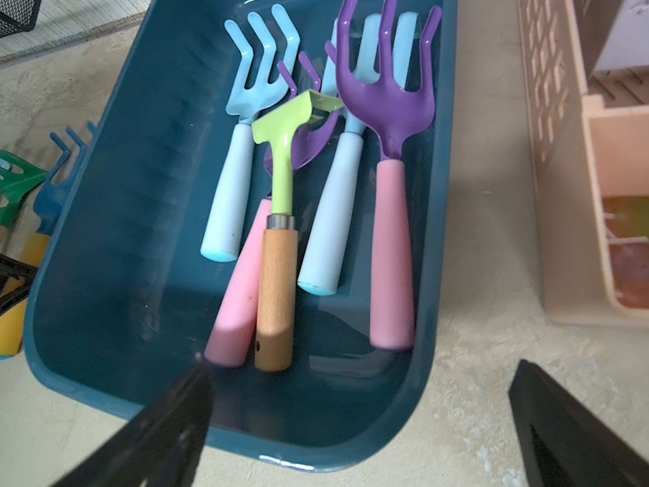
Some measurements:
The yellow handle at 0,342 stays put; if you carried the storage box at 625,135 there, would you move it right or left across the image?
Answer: Left.
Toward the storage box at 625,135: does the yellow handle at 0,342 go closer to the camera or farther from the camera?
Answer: Closer.
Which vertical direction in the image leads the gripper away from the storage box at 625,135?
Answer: Down.
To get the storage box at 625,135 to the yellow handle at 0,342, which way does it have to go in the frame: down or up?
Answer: Down.
